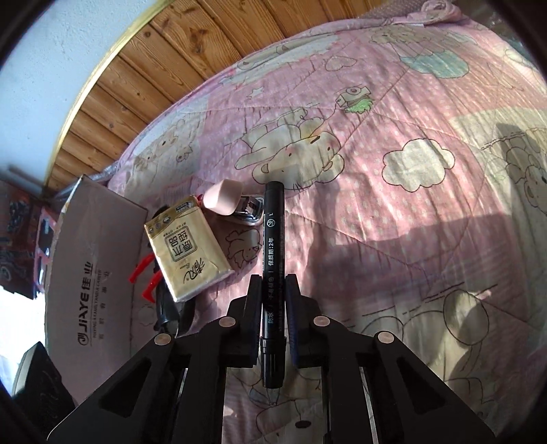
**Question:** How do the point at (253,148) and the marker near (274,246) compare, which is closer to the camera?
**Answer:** the marker near (274,246)

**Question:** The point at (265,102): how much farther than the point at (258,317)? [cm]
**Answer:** 15.4 cm

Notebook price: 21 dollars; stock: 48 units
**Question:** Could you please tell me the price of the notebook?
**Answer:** The notebook's price is 21 dollars.

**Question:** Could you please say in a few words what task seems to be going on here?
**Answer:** Picking up a slim black object

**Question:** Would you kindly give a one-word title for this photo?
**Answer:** Grasping

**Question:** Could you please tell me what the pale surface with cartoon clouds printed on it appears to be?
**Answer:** It appears to be a quilted fabric cover, like a bedspread.

